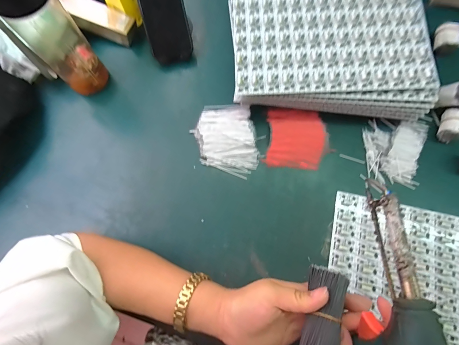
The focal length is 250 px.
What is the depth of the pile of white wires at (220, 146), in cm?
41.0
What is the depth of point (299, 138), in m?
0.40
